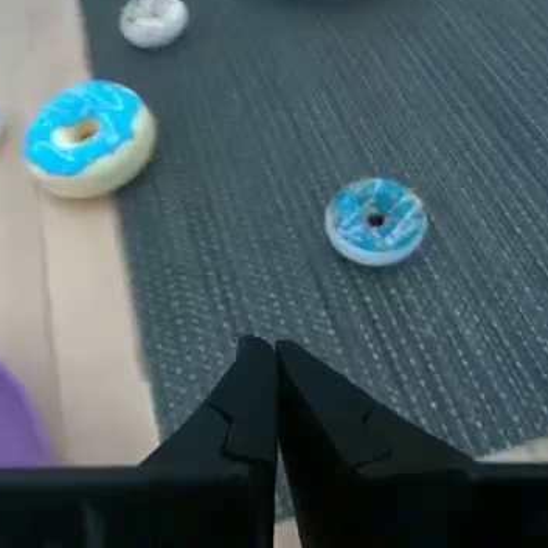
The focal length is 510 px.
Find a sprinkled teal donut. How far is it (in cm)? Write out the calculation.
Location: (90, 135)
Opposite edges: (32, 168), (148, 110)
Size in the image = √((148 − 32)² + (168 − 110)²) = 130 px
Physical size ≈ 7.8 cm
Distance = focal length × physical size ÷ size in the image = 510 × 7.8 ÷ 130 = 30.6 cm
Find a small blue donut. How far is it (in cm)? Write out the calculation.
Location: (376, 216)
Opposite edges: (333, 200), (419, 243)
Size in the image = √((419 − 333)² + (243 − 200)²) = 96 px
Physical size ≈ 4.7 cm
Distance = focal length × physical size ÷ size in the image = 510 × 4.7 ÷ 96 = 25.0 cm
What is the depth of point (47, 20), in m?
0.42
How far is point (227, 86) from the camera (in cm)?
34.0
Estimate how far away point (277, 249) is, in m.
0.27
